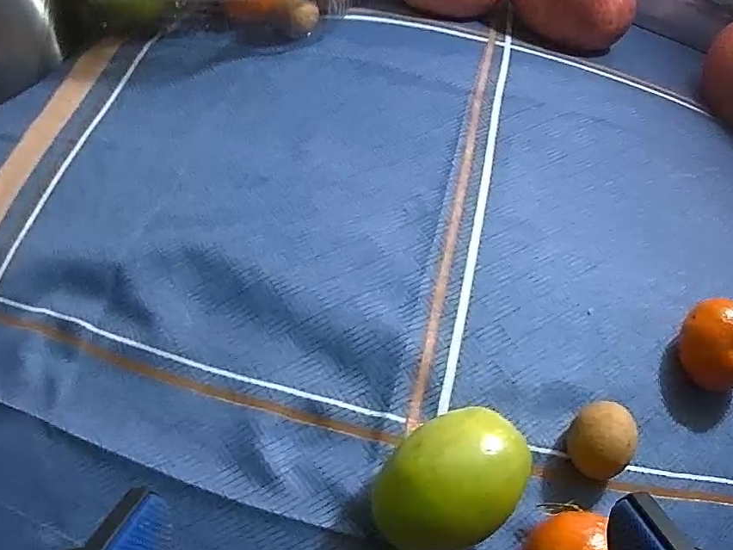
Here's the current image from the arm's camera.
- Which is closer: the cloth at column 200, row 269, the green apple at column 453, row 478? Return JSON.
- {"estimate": "green apple"}
